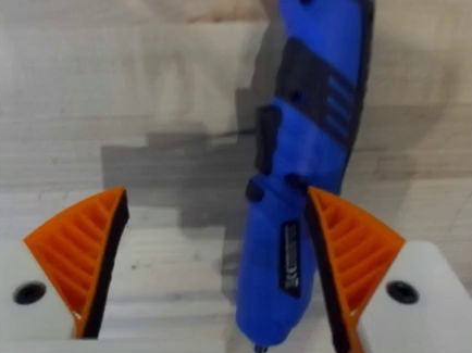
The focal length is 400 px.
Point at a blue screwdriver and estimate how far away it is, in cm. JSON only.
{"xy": [305, 173], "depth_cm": 18.9}
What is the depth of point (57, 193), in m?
0.24
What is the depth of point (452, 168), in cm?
23.5
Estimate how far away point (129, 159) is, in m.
0.23
